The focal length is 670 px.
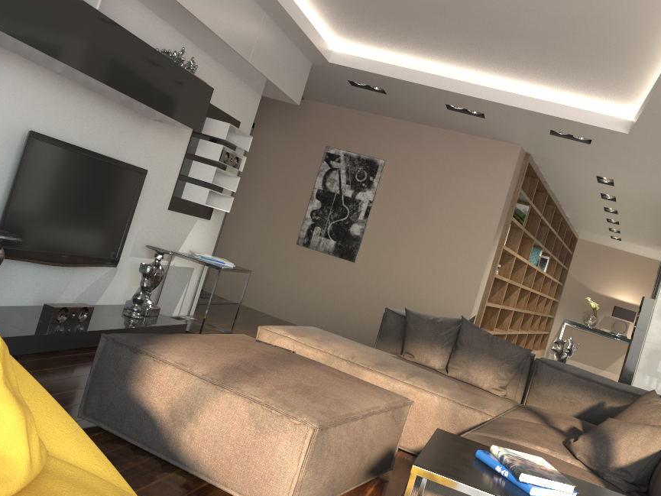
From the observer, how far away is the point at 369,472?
2971 millimetres

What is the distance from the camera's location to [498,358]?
4.07 meters

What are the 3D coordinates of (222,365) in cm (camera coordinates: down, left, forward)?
(47, 43, 273)

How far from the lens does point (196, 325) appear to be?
5.79 m

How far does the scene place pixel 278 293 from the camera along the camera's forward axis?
7703 millimetres

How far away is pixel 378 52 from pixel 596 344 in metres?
9.37

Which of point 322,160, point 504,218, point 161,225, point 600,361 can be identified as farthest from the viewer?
point 600,361

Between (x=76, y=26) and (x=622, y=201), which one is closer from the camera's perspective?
(x=76, y=26)

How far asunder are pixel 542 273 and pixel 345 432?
8.06 m

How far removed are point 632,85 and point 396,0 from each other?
1.77 m

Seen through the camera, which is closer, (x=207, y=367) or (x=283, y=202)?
(x=207, y=367)

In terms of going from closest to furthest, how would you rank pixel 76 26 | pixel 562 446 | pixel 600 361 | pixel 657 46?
pixel 562 446, pixel 76 26, pixel 657 46, pixel 600 361

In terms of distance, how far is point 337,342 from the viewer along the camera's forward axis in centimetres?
423

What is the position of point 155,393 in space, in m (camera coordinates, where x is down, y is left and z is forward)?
(0.56, 0.67, 2.66)

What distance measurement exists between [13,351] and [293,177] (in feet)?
15.3

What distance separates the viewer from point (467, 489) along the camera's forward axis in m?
1.57

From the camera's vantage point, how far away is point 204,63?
5.18m

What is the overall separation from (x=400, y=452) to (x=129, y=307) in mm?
2166

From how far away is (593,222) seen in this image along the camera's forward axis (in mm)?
10374

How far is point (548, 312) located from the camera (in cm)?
1197

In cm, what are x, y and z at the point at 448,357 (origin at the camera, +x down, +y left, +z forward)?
(69, -75, 421)

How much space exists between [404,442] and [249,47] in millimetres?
2996

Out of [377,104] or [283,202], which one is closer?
[377,104]
